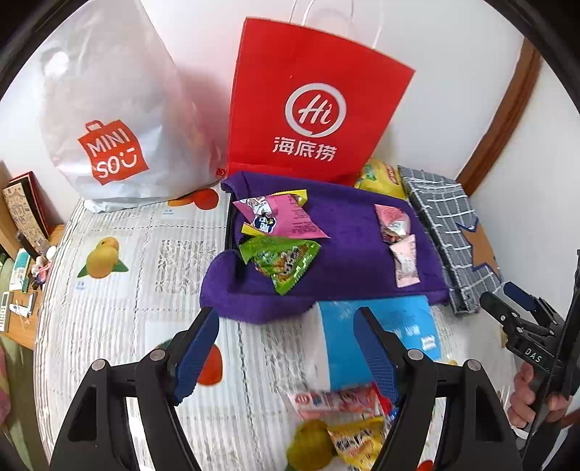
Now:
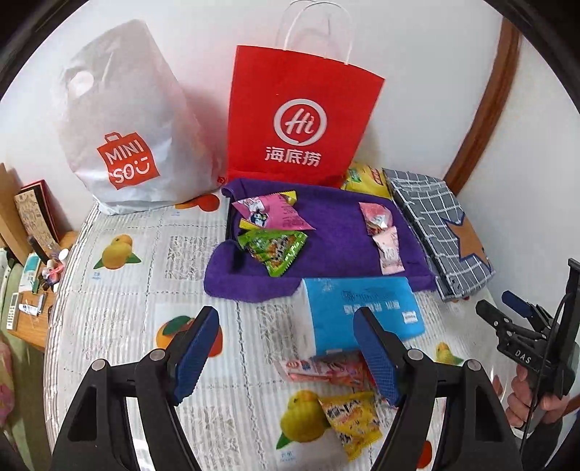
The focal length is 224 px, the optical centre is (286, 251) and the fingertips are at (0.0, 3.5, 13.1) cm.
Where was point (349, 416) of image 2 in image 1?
[359, 448]
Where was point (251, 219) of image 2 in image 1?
[256, 223]
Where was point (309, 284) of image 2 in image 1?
[324, 309]
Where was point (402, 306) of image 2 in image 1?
[422, 331]
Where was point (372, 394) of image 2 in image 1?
[382, 420]
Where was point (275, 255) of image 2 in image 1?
[283, 269]
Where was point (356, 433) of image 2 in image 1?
[366, 467]
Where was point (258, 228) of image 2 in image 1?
[264, 236]
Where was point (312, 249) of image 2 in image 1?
[324, 260]
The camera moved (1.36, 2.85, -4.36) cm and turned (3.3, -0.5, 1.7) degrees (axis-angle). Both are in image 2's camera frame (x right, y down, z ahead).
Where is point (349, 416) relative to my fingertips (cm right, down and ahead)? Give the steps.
Match in image 1: (359, 448)
Lens distortion: too large to triangulate
Depth by eye ≈ 17.5 cm
Right of the camera ≈ 6.5 cm
Down from the camera ≈ 16.7 cm
Offset = (right, down, depth) − fingertips = (6.5, 16.7, 17.5) − (0.0, 3.5, 13.1) = (6.5, 13.2, 4.4) cm
Between the fingers? no
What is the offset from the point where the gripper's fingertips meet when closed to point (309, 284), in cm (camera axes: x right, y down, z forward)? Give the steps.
Match in image 1: (324, 309)
Lens distortion: small
With the camera's turn undone = (324, 309) rotated by (-3.3, 0.5, -1.7) degrees = (329, 322)
Shift in y = 322 − 284 = 38 px
Pixels from centre = 322 − 251 = 71 px
Depth = (focal length × move down − pixels from centre × move ahead) / shift = (224 × 2.85 − 71 × (-4.36)) / 38 = (638.4 − (-309.56)) / 38 = 947.96 / 38 = 24.9 cm
Right of the camera = (x − centre x) × depth / focal length = (309 − 286) × 24.9 / 224 = 2.6 cm
Down from the camera = (y − centre y) × depth / focal length = (284 − 251) × 24.9 / 224 = 3.7 cm
Offset = (right, down, depth) − fingertips = (2.6, 3.7, 24.9) − (0.0, 3.5, 13.1) = (2.6, 0.2, 11.8) cm
Between the fingers? no
